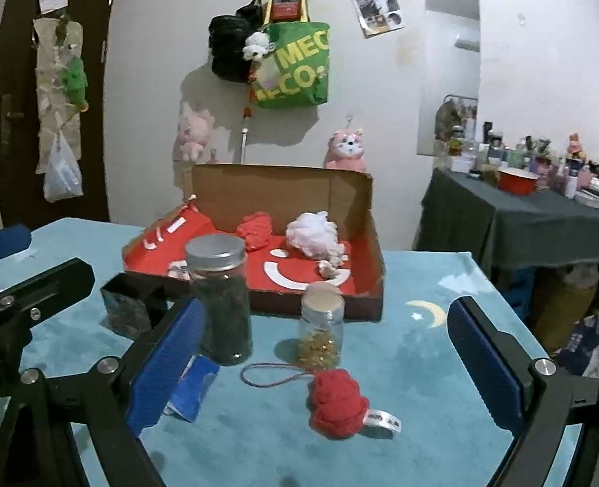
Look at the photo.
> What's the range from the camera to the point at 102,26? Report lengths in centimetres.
I'd estimate 122.0 cm.
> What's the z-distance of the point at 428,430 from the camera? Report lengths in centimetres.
Roughly 22.4 cm.
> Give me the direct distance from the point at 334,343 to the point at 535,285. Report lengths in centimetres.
About 132.8 cm.
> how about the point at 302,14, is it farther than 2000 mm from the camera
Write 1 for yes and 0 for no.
0
